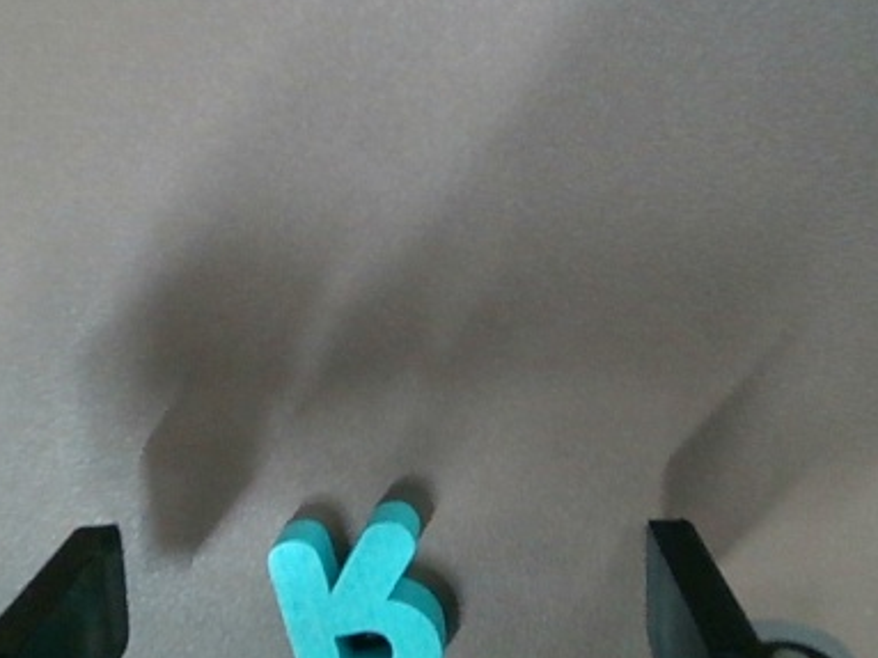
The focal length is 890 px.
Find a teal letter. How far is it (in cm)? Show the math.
Position in the image: (365, 631)
Endpoints: (288, 629), (432, 593)
Apparent size = √((432 - 288)² + (629 - 593)²) = 148 px
Actual size ≈ 2.5 cm
Distance from the camera = focal length × actual size / apparent size = 890 × 2.5 / 148 = 15.0 cm
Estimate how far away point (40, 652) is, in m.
0.12
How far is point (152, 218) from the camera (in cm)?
15.0
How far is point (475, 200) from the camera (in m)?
0.15
